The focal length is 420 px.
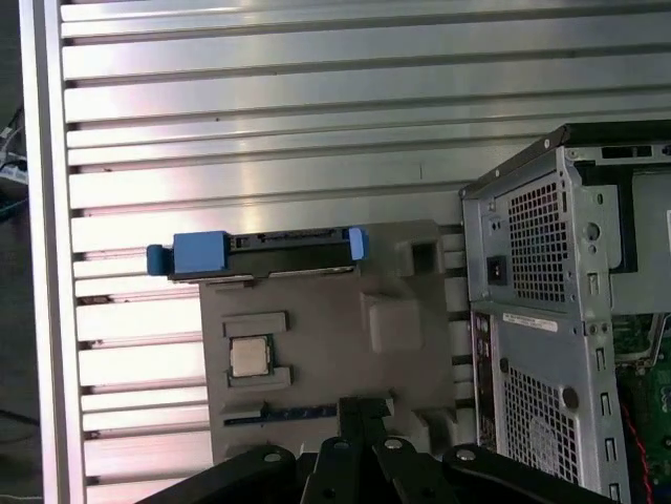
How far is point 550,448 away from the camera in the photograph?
24.6 centimetres

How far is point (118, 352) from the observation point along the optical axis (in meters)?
0.372

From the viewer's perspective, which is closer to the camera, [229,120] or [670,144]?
[670,144]

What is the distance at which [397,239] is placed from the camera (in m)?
0.375

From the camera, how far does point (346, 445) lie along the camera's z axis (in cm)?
11.3

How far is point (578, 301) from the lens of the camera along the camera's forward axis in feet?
0.689

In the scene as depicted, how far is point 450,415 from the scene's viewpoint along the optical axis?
0.357 metres

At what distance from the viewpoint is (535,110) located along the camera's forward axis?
391 mm

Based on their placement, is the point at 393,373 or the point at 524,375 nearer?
the point at 524,375

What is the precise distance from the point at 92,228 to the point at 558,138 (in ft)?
1.232

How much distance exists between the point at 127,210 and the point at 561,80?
42.6 cm

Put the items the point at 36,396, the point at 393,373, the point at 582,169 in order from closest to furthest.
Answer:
the point at 582,169
the point at 393,373
the point at 36,396

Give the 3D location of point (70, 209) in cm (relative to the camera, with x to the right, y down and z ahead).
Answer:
(-24.1, -4.3, 37.9)

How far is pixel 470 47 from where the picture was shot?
391mm

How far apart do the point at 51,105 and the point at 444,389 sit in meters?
0.441

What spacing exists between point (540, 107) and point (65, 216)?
0.453m

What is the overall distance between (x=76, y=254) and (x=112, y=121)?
0.128 m

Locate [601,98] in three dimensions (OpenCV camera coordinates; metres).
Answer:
(0.257, -0.152, 0.393)

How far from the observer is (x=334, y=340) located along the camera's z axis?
1.210 feet

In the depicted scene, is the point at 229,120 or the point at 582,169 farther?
the point at 229,120

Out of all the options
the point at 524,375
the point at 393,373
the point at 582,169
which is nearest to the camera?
the point at 582,169

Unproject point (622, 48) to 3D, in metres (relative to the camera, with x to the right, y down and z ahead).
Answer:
(0.281, -0.202, 0.399)

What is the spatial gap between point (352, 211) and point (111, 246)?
0.728 feet
